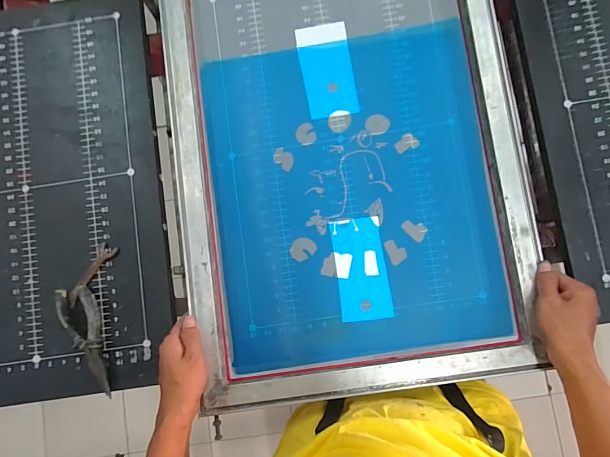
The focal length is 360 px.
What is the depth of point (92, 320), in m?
0.490
